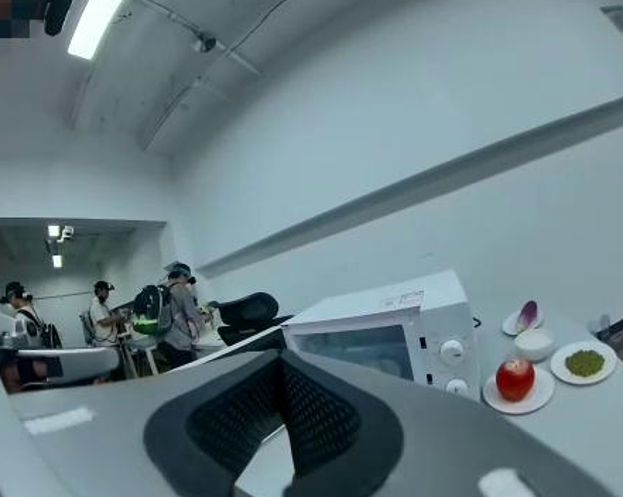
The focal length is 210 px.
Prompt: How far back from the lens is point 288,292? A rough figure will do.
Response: It's about 1.8 m away.

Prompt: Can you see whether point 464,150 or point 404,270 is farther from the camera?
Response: I think point 404,270.

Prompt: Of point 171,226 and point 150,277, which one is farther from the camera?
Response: Point 150,277 is deeper.

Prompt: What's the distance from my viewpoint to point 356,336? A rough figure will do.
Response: 0.7 m or so.

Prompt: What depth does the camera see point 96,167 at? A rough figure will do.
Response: Maybe 1.5 m.

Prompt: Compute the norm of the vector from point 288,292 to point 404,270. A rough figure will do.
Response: It's about 1.0 m.

